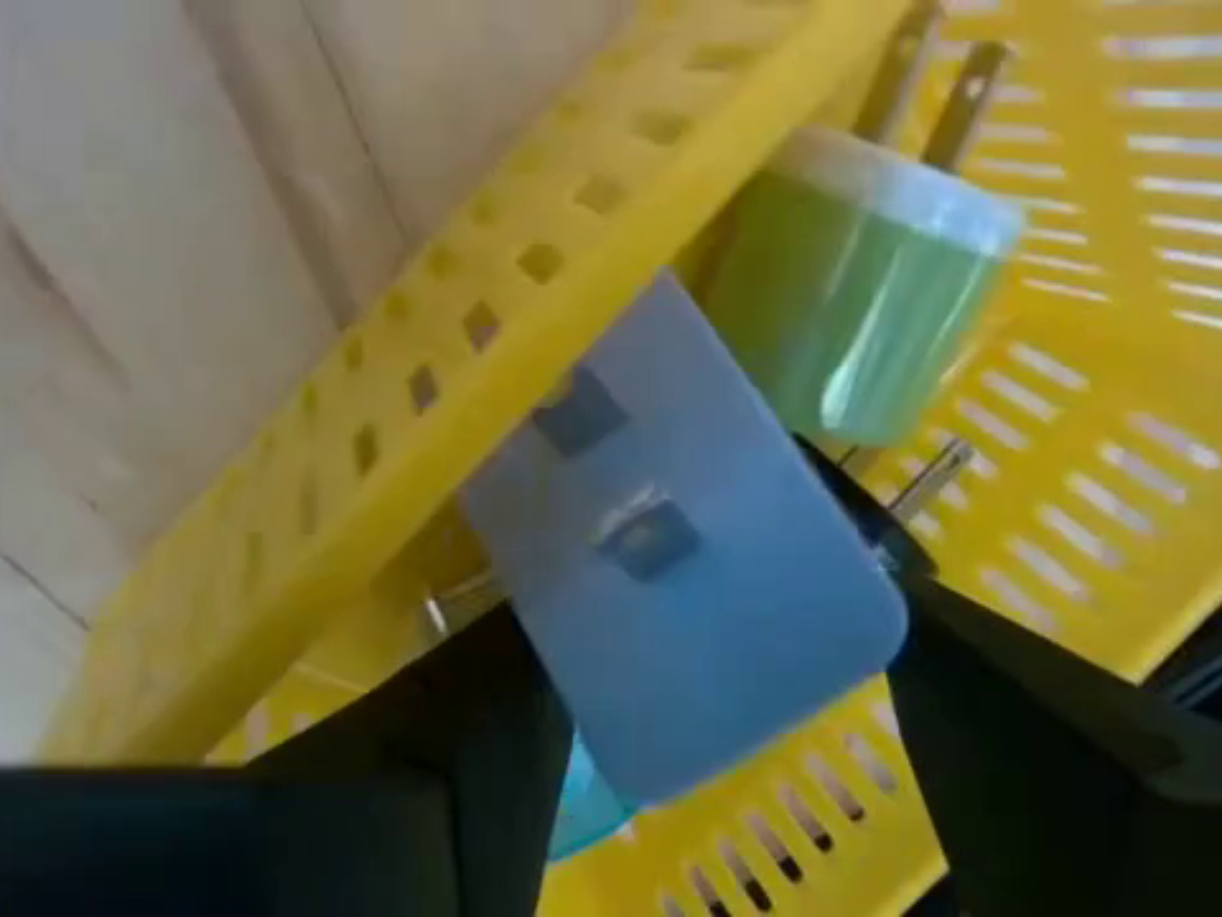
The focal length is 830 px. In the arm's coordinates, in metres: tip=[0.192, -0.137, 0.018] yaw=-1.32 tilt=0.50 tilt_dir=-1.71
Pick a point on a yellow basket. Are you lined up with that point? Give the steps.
Yellow basket: at (1215, 332)
Going straight down, the gripper lands at: (634, 487)
Gap right in the picture ≈ 0.075 m
Gap up in the picture ≈ 0.027 m
Picture right, in the arm's axes = (cos(yaw), sin(yaw)) = (cos(-1.32), sin(-1.32)) = (0.248, -0.969)
Picture up, in the arm's axes = (-sin(yaw), cos(yaw)) = (0.969, 0.248)
Move = gap right * picture right + gap up * picture up = 0.075 * (0.248, -0.969) + 0.027 * (0.969, 0.248) = (0.045, -0.066) m
Goal = tip + move = (0.192, -0.137) + (0.045, -0.066) = (0.237, -0.203) m
Distance to move = sqrt(0.045^2 + (-0.066)^2) = 0.080 m
Lined up (within 0.02 m)? 0.080 >= 0.02, so no
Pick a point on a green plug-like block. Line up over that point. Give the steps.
Green plug-like block: at (871, 281)
Going straight down, the gripper lands at: (634, 487)
Gap right in the picture ≈ 0.017 m
Gap up in the picture ≈ 0.040 m
Picture right, in the arm's axes = (cos(yaw), sin(yaw)) = (cos(-1.32), sin(-1.32)) = (0.248, -0.969)
Picture up, in the arm's axes = (-sin(yaw), cos(yaw)) = (0.969, 0.248)
Move = gap right * picture right + gap up * picture up = 0.017 * (0.248, -0.969) + 0.040 * (0.969, 0.248) = (0.043, -0.007) m
Goal = tip + move = (0.192, -0.137) + (0.043, -0.007) = (0.235, -0.144) m
Distance to move = sqrt(0.043^2 + (-0.007)^2) = 0.044 m
Lined up to begin with (within 0.02 m)? 0.044 >= 0.02, so no
